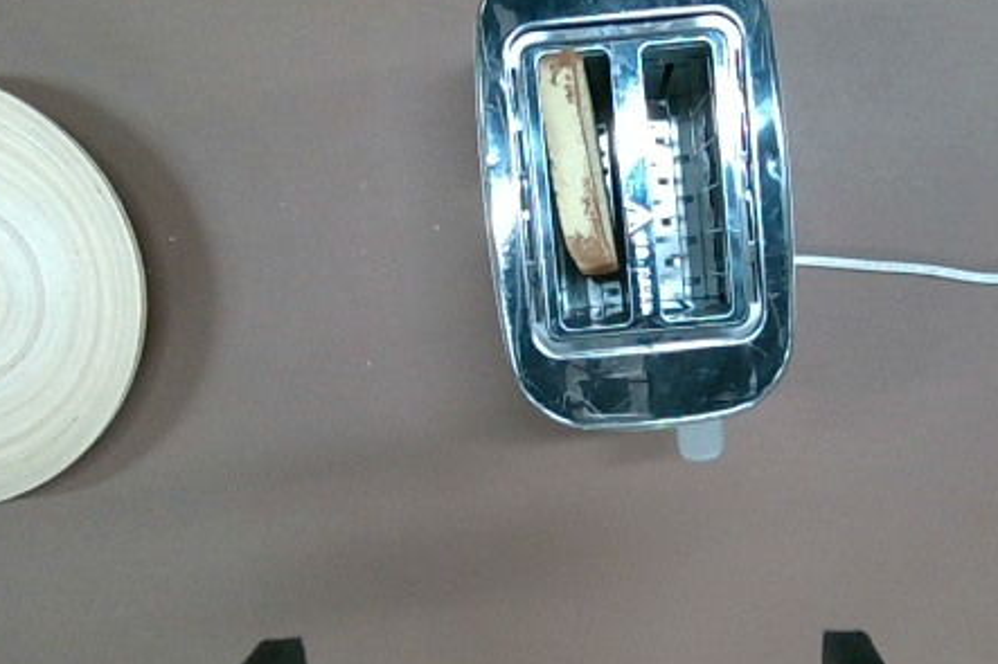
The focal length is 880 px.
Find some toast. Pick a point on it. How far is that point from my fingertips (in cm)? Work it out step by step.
Where the fingertips would meet: pixel (567, 649), depth ≈ 16.4 cm
Toast: pixel (580, 163), depth ≈ 39.4 cm
Ahead = object depth - fingertip depth = 39.4 - 16.4 = 23.0 cm
Right of the fingertips ≈ -0.9 cm
Down from the fingertips ≈ -13.6 cm
Distance = sqrt(ahead^2 + right^2 + down^2) = sqrt(23.0^2 + (-0.9)^2 + (-13.6)^2) = 26.7 cm
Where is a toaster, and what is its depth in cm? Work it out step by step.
Pixel: (636, 183)
Opposite edges: (482, 194), (790, 173)
Apparent size = sqrt((790 - 482)^2 + (194 - 173)^2) = 309 px
Physical size ≈ 15.8 cm
Depth = focal length * physical size / apparent size = 880 * 15.8 / 309 = 45.0 cm
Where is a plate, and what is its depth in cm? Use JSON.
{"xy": [1, 318], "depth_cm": 61.4}
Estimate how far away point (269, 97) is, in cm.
61.5
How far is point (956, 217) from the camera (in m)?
0.62
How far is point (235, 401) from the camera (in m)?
0.63
